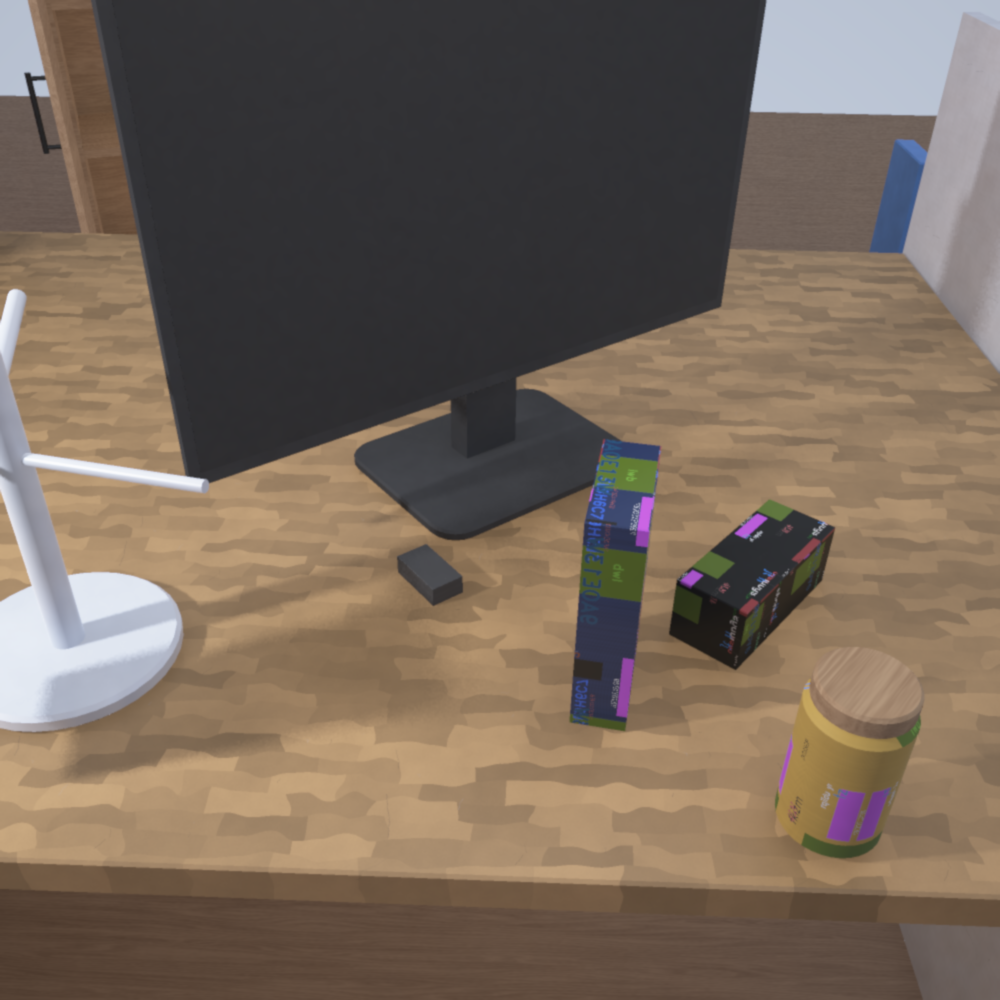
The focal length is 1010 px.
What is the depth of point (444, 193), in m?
0.749
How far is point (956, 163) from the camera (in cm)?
121.6
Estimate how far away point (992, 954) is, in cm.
106.7
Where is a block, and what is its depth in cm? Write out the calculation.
Location: (430, 574)
Edge pixels: (416, 588), (443, 560)
Span in the image = √((443 − 416)² + (588 − 560)²) = 39 px
Real span ≈ 3.0 cm
Depth = focal length × real span / span in the image = 1010 × 3.0 / 39 = 77.7 cm
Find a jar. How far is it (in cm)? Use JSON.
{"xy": [848, 751], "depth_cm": 52.8}
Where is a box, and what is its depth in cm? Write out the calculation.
Location: (750, 583)
Edge pixels: (716, 546), (788, 615)
Span in the image = √((788 − 716)² + (615 − 546)²) = 100 px
Real span ≈ 7.6 cm
Depth = focal length × real span / span in the image = 1010 × 7.6 / 100 = 76.8 cm
